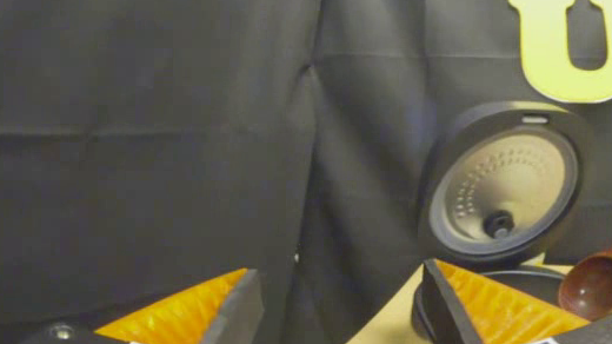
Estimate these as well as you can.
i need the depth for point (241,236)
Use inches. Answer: 36 in
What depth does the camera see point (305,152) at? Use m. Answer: 1.07 m
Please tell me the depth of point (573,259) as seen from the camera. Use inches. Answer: 30 in
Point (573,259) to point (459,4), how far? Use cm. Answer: 83 cm
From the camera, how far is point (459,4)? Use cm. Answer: 83 cm
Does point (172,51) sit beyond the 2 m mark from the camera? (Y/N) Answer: N
